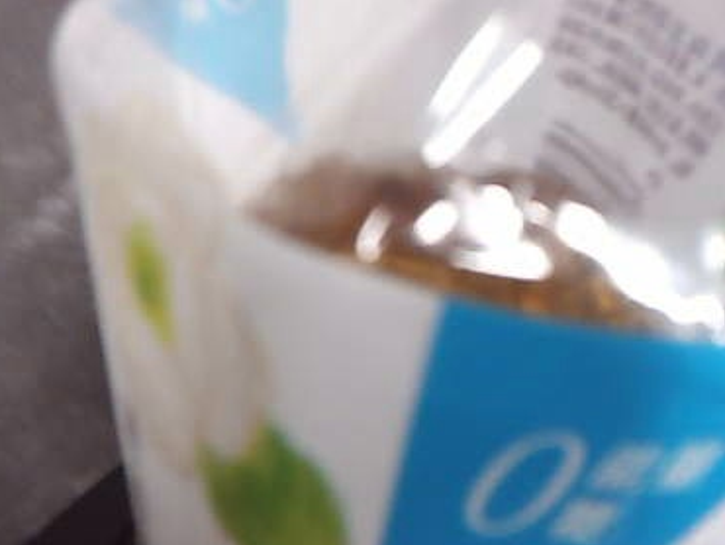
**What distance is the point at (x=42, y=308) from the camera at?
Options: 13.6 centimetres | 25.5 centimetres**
25.5 centimetres

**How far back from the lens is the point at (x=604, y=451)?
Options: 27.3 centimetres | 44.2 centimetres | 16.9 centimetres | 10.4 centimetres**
16.9 centimetres

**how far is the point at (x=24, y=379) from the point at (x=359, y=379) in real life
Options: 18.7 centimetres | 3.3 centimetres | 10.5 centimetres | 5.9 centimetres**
10.5 centimetres

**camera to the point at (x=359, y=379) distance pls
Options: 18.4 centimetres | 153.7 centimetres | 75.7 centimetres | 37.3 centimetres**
18.4 centimetres

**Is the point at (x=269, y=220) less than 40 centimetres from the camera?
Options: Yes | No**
Yes

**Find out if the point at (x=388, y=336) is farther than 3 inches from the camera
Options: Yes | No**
Yes

